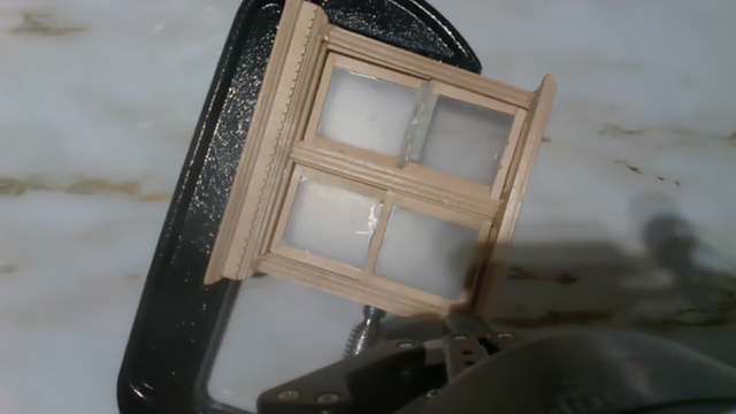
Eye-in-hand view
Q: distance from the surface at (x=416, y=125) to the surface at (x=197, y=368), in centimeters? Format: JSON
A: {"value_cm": 18.2}
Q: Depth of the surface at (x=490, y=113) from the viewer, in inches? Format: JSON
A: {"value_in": 11.6}
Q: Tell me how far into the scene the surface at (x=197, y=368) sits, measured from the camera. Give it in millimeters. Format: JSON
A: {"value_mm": 293}
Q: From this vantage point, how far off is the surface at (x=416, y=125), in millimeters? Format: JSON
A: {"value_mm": 277}
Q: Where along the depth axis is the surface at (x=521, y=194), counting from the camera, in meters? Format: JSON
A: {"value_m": 0.267}
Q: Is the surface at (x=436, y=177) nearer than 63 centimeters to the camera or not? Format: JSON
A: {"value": true}
